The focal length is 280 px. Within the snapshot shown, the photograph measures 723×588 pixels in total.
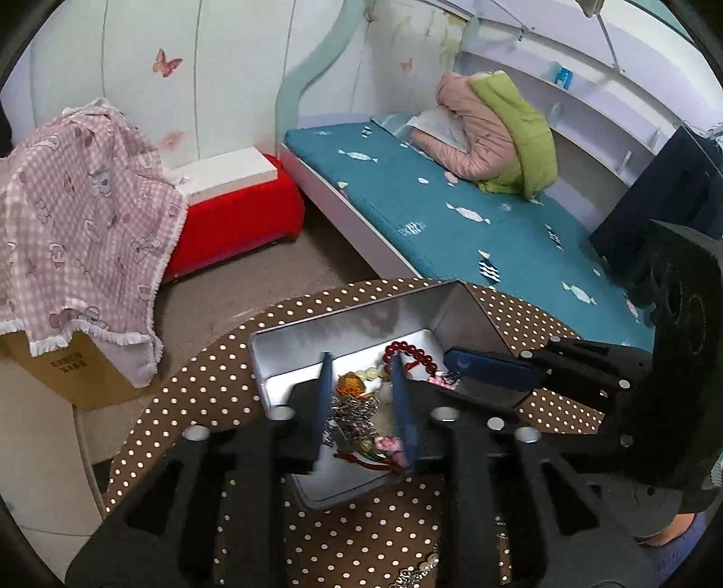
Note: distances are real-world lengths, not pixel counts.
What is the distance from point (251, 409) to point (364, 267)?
1119 mm

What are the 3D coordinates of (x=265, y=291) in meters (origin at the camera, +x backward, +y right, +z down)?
(-1.094, -0.392, 0.001)

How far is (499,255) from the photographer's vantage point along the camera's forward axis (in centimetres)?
79.9

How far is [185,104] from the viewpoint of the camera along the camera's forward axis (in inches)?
30.09

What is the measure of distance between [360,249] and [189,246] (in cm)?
65.9

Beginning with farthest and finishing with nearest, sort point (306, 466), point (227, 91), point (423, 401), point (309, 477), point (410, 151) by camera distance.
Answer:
1. point (410, 151)
2. point (227, 91)
3. point (309, 477)
4. point (423, 401)
5. point (306, 466)

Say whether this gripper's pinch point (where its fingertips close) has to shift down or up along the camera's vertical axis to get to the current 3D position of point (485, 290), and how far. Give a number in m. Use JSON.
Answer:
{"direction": "up", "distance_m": 0.036}

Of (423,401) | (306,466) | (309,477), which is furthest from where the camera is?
(309,477)

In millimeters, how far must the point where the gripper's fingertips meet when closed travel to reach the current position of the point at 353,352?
73

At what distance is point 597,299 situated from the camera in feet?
2.53

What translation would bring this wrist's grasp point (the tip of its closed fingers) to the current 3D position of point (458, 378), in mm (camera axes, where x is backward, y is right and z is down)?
(-22, 58, 17)

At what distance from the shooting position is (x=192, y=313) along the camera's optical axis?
3.155 ft

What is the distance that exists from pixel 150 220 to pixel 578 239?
70.23 inches

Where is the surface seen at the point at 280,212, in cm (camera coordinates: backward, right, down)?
(-110.2, -34.1, -33.1)

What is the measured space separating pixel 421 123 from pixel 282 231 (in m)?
0.83

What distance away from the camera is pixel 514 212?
1.02 m

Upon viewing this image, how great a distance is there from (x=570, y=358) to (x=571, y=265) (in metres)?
1.04

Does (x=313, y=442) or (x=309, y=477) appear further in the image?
(x=309, y=477)

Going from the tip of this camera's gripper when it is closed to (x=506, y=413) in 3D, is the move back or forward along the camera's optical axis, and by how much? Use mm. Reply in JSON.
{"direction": "back", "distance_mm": 37}

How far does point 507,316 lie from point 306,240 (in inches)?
45.77

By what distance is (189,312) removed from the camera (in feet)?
3.15

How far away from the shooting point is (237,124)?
0.99 metres

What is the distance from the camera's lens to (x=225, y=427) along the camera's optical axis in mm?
157

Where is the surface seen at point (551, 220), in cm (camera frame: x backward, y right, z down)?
(-106.9, 90.7, -33.7)

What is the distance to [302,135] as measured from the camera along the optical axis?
112.4cm

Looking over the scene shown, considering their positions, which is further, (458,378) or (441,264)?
(441,264)
